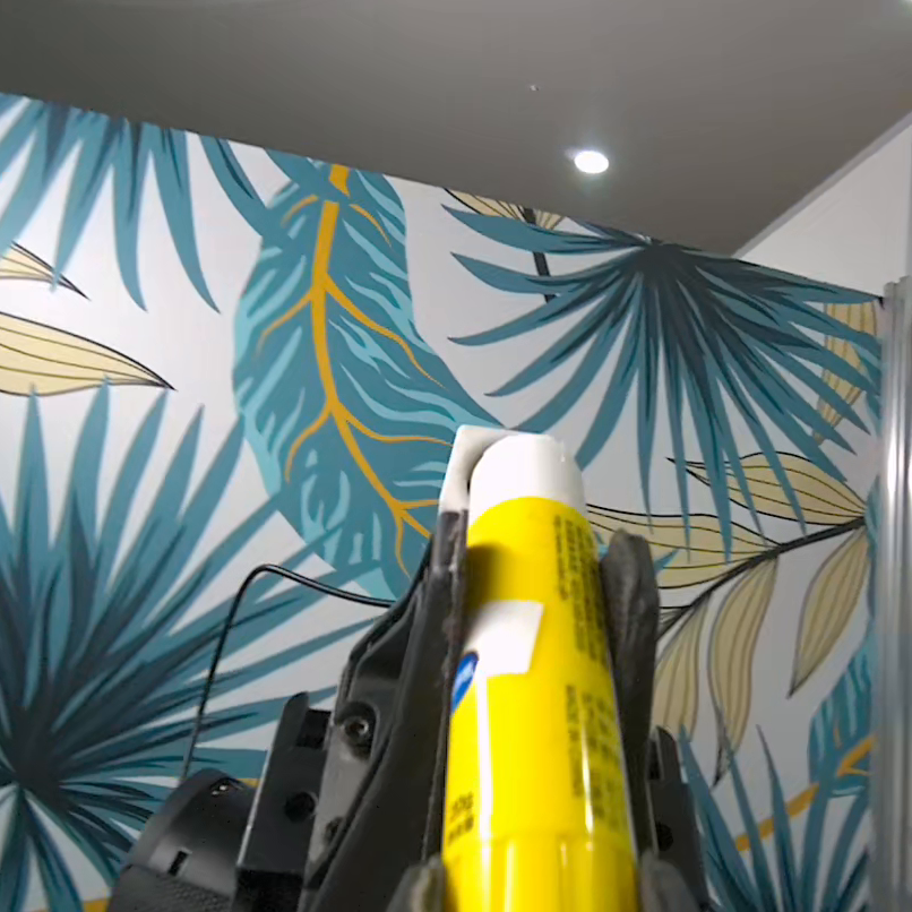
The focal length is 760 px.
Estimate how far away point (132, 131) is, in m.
0.602
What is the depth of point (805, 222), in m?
1.216
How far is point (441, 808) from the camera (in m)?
0.122
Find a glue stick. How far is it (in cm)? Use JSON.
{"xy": [534, 742], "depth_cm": 9.6}
